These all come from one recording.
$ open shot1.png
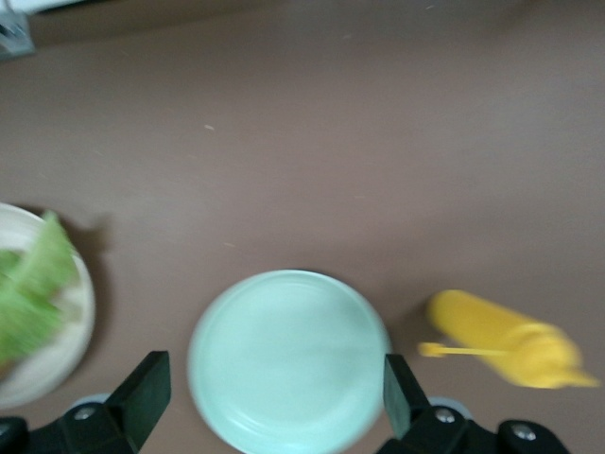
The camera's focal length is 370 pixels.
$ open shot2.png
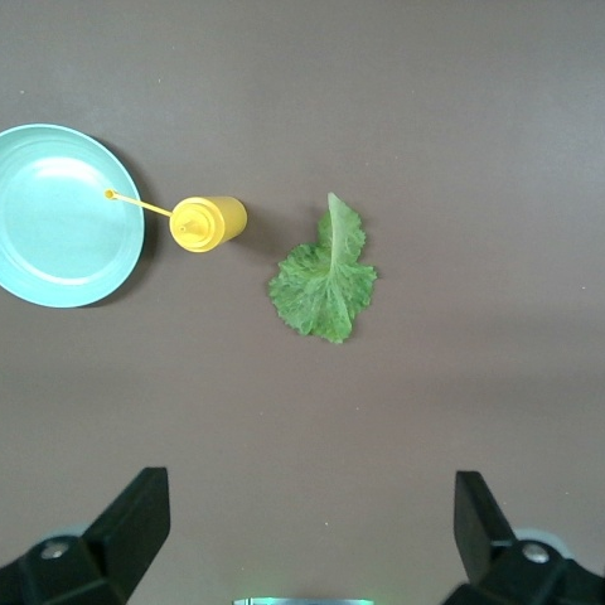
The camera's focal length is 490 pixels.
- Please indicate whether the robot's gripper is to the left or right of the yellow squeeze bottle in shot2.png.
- right
